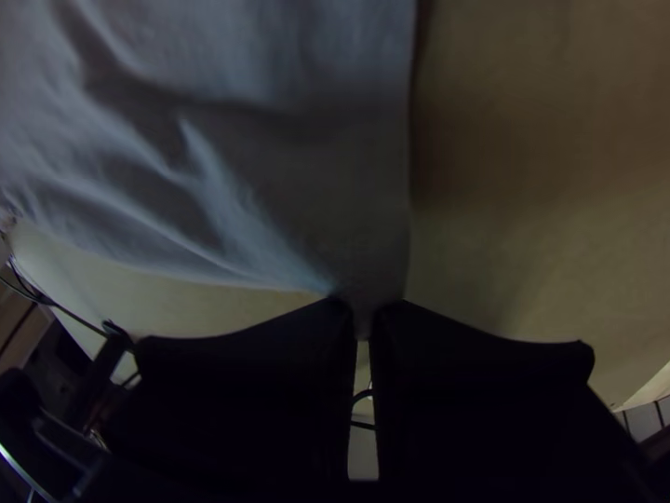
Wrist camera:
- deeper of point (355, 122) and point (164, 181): point (164, 181)
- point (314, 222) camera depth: 0.119 meters
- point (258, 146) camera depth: 0.109 meters
